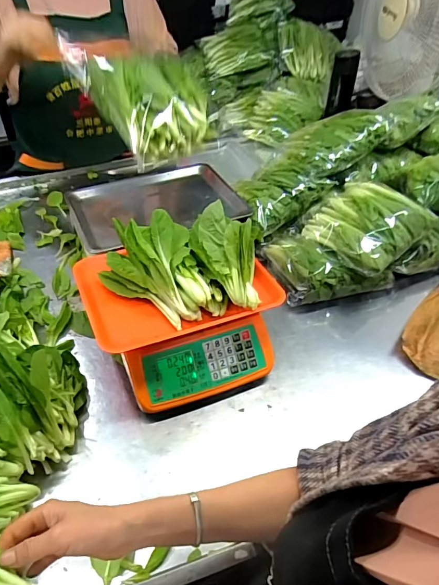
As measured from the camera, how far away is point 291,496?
1.213 feet

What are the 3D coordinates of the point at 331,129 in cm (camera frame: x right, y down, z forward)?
(21.4, -30.7, 88.2)

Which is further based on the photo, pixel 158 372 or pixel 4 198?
pixel 4 198

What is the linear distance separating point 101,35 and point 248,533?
1.000 m

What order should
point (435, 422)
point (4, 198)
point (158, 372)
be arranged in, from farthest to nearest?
point (4, 198) > point (158, 372) > point (435, 422)

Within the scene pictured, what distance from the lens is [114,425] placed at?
57.2 centimetres

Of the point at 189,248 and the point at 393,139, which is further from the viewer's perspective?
the point at 393,139

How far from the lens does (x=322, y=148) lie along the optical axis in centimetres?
86.1

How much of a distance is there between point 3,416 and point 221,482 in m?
0.313

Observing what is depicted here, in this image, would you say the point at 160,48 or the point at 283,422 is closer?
the point at 283,422

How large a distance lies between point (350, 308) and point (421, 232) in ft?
0.589

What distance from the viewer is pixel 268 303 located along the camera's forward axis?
630mm

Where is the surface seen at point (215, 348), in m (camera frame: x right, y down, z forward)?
(-0.009, 0.096, 0.615)

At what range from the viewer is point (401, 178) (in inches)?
38.01

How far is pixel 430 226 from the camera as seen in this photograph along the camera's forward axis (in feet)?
2.664

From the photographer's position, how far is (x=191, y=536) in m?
0.349

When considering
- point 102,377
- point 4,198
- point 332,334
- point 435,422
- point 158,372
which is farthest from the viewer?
point 4,198

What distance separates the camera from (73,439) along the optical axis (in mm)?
532

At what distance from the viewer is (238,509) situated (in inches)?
14.22

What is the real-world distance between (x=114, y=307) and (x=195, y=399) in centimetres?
19.4

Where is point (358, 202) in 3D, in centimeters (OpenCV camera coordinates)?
(25.8, -15.7, 82.8)

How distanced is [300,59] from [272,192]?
690 millimetres

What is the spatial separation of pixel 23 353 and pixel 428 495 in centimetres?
58.5
